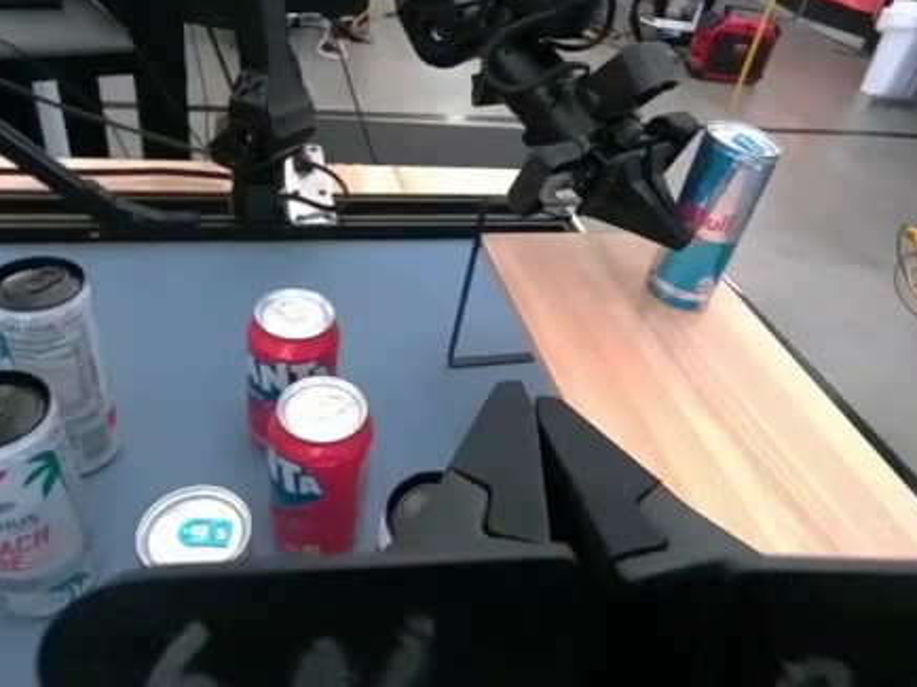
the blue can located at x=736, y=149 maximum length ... 14.1 centimeters
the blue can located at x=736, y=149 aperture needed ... 5.2 centimeters
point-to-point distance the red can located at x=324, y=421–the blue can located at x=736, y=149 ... 32.9 centimeters
